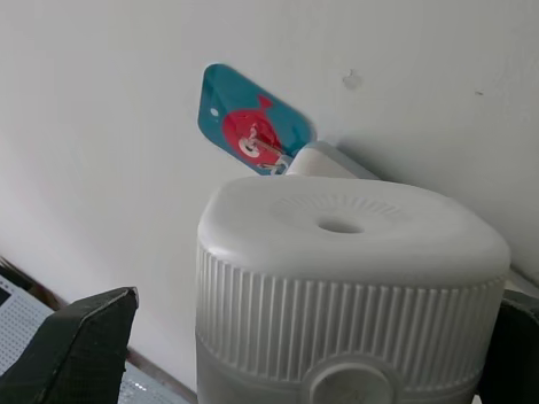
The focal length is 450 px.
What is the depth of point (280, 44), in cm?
18.8
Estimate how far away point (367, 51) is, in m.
0.169
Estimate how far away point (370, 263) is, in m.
0.067
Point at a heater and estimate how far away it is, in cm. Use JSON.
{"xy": [346, 320], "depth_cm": 6.7}
